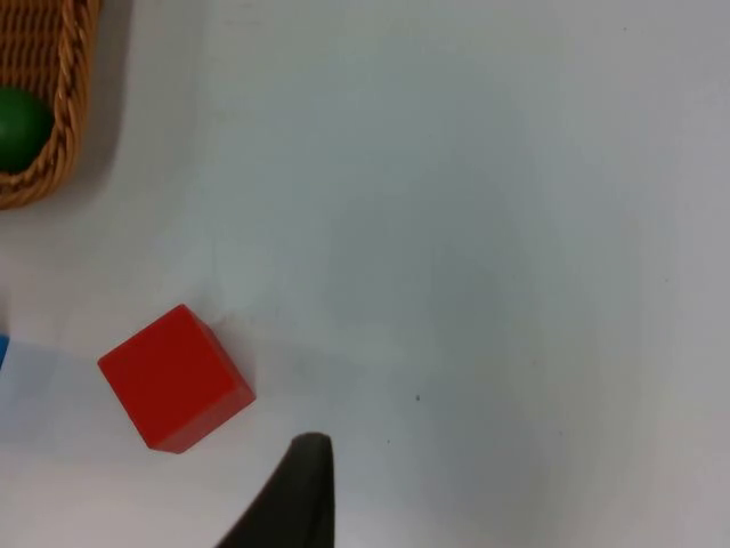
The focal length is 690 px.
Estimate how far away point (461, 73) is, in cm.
42.3
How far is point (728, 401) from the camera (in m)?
0.361
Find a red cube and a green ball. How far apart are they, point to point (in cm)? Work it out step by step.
Red cube: pixel (173, 378), depth ≈ 32.2 cm
Green ball: pixel (19, 125), depth ≈ 35.9 cm
Offset in the image plane ≈ 15.3 cm
Depth offset = 35.9 − 32.2 = 3.7 cm
Distance = √(offset in the image plane² + depth offset²) = √(15.3² + 3.7²) = 15.7 cm
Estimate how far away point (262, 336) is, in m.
0.378
